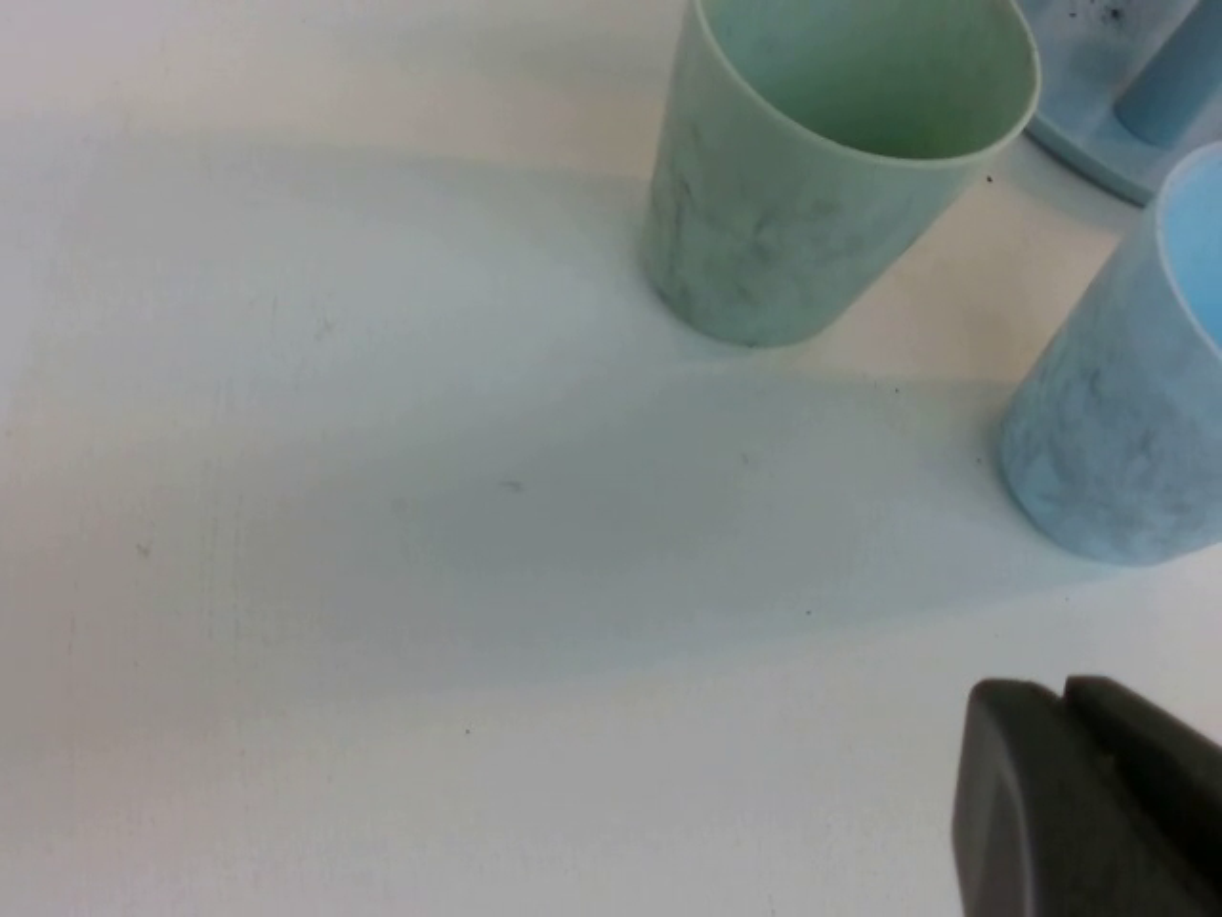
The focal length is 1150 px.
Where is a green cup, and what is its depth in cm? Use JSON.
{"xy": [841, 161], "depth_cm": 23.7}
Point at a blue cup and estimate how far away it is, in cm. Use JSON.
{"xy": [1137, 409], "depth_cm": 25.3}
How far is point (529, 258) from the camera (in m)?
0.32
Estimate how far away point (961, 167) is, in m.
0.24
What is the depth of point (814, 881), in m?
0.25
